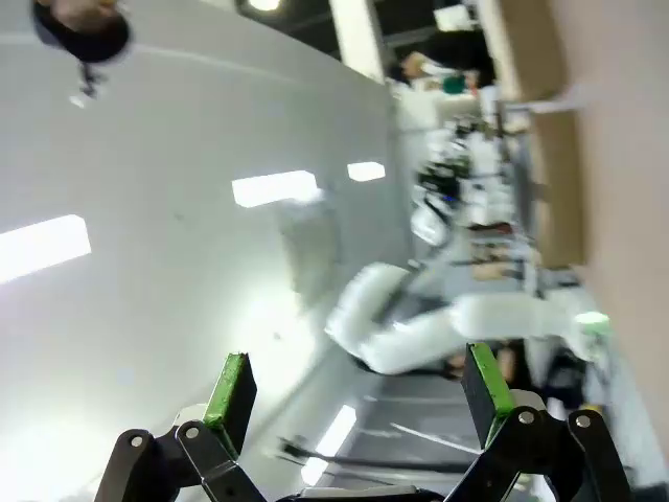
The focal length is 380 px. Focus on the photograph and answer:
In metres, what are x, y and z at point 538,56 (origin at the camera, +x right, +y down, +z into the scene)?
(0.302, -0.297, 0.451)

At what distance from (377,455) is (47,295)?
10.540 feet

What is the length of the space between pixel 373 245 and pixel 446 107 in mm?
2938

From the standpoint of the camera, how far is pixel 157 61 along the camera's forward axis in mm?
1868

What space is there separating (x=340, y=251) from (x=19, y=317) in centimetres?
317.0

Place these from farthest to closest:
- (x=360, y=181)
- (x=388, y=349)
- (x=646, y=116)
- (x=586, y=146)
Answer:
(x=360, y=181) > (x=388, y=349) > (x=586, y=146) > (x=646, y=116)

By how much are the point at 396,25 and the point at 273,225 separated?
4756 mm

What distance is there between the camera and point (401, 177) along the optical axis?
21.106 ft

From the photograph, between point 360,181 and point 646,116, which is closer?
point 646,116

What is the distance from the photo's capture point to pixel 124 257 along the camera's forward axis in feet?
5.711

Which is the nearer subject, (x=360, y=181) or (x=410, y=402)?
(x=410, y=402)

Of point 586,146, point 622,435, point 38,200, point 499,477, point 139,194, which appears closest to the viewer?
point 499,477

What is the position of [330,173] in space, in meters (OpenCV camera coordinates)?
(-0.037, -0.889, 3.917)

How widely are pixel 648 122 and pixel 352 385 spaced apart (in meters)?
4.067

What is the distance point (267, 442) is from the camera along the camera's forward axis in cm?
262.1

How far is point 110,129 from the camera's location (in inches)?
64.39

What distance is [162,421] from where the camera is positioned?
186.6 cm

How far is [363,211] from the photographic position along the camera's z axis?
15.304ft

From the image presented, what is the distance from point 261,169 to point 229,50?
0.963 meters

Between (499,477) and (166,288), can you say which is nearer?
(499,477)

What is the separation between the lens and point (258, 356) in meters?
2.698

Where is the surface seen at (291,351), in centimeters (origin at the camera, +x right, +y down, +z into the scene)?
(-35.8, 77.5, 307.5)

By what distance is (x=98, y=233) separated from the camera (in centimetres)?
160.5
